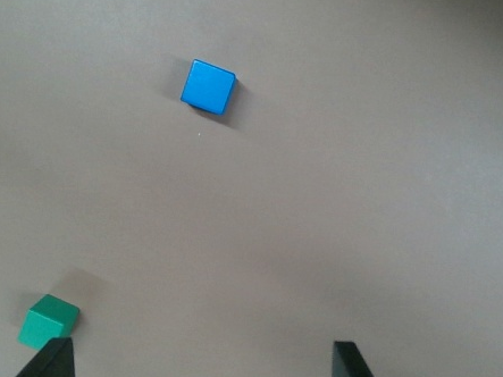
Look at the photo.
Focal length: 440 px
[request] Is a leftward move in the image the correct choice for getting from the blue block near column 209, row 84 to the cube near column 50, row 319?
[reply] yes
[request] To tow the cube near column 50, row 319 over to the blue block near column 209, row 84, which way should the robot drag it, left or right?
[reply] right
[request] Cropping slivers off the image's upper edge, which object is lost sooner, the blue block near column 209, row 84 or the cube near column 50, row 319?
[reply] the blue block
